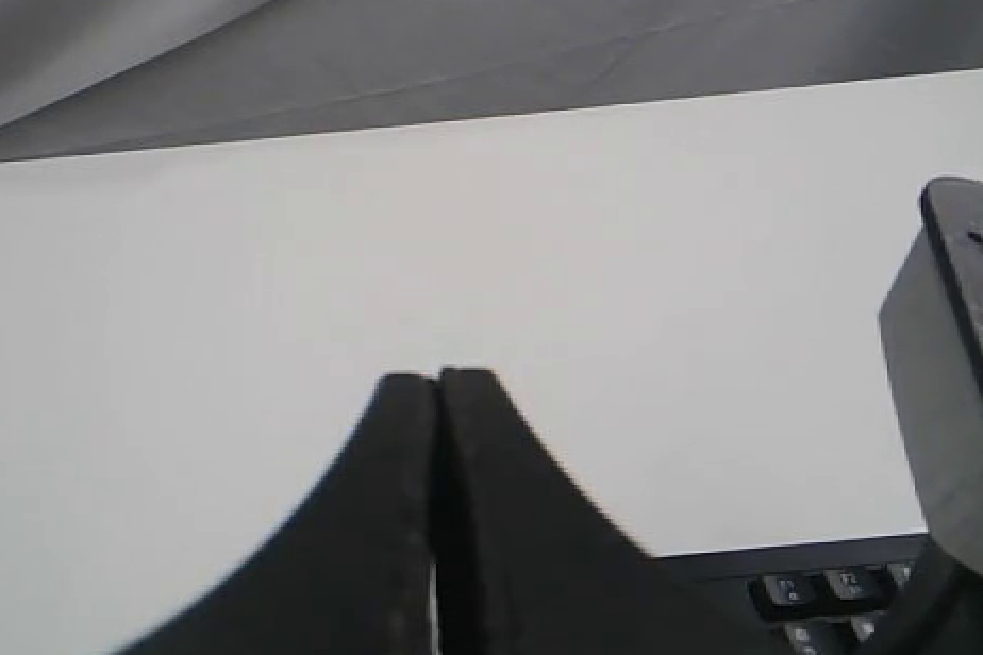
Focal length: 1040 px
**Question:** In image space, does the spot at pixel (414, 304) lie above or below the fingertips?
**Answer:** above

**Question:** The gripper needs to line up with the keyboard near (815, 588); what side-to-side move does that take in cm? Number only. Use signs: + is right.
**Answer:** 11.3

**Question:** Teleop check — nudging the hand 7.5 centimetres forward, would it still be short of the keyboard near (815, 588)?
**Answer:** yes

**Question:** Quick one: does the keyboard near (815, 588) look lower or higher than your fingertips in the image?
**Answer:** lower

